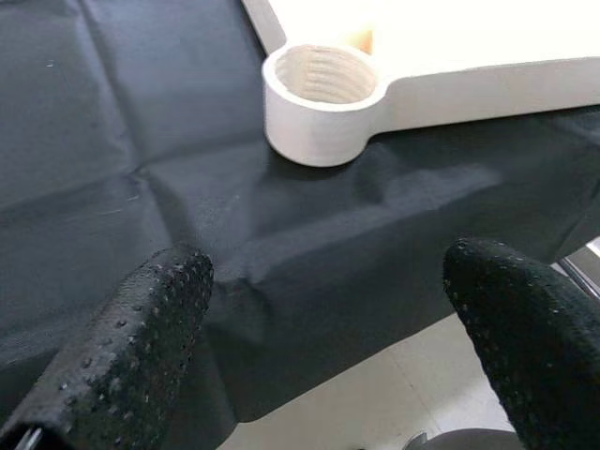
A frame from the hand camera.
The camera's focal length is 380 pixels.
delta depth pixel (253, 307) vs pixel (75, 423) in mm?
by 107 mm
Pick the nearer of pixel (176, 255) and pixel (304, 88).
Pixel (176, 255), by the look of it.
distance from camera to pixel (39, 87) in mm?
Depth: 201 mm.
